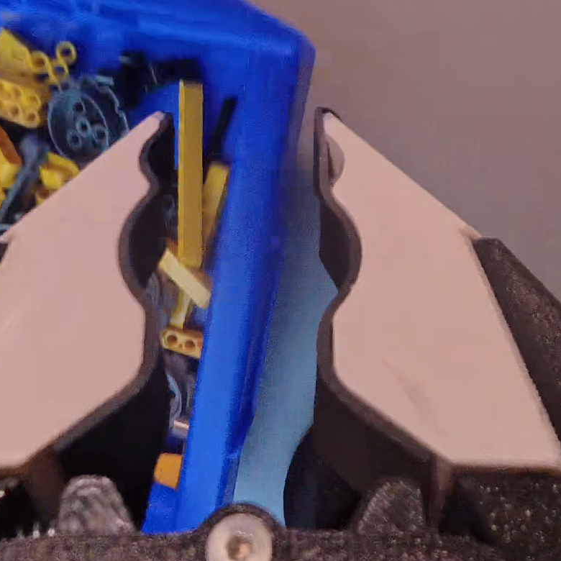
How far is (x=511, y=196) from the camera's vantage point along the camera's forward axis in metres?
0.213

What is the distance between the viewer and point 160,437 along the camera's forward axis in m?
0.082

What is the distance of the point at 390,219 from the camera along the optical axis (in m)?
0.100

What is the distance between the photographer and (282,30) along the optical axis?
0.150 m

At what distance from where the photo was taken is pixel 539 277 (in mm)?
220

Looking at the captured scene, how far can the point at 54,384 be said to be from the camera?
0.073 m
